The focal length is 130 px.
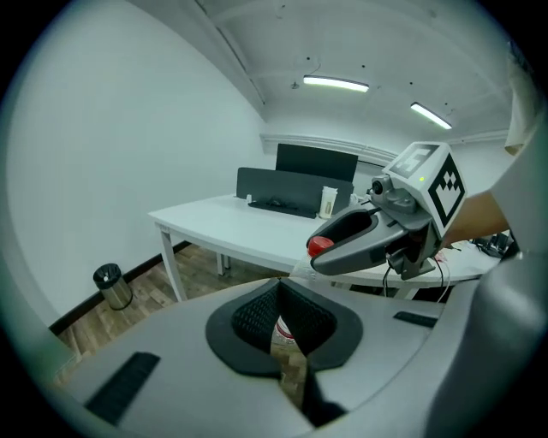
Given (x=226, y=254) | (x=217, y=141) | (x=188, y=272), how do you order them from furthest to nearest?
(x=217, y=141) → (x=188, y=272) → (x=226, y=254)

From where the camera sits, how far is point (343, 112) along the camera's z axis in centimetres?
259.4

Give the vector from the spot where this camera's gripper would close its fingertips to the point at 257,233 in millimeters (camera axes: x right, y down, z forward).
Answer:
(-74, 11, 363)

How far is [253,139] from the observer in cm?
266.9

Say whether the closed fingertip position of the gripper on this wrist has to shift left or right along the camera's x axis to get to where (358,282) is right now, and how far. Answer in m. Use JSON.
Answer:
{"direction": "right", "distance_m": 0.253}

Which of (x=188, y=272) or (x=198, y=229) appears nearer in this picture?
(x=198, y=229)

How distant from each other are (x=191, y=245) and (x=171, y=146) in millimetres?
1218

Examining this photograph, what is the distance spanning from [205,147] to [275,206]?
1396mm

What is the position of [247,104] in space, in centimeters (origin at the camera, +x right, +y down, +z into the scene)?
(-55.6, -228.8, 212.5)

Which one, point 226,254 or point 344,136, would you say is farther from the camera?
point 344,136

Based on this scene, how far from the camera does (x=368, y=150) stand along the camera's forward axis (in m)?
2.671

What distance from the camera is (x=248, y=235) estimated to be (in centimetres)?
45.2

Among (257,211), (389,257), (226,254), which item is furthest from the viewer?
(257,211)

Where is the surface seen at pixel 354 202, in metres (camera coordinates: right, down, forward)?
(0.930, -0.168, 1.385)

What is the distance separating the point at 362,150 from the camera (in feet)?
8.959

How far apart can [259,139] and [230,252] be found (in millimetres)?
3357

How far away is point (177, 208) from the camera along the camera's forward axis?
0.631m

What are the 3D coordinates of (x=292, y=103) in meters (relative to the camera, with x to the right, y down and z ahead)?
(0.473, -3.095, 2.867)

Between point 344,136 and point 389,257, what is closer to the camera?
point 389,257

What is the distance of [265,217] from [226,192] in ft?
5.628

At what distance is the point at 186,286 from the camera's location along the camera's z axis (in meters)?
0.937

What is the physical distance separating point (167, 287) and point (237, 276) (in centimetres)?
66.4

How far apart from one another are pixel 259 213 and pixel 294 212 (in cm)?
21.4

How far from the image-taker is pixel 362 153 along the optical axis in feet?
9.079

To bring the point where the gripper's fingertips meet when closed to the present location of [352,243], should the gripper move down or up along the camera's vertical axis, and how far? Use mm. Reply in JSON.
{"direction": "up", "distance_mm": 27}

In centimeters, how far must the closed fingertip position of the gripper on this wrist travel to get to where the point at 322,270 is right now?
4.1

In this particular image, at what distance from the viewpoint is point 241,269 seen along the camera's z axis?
1.301 m
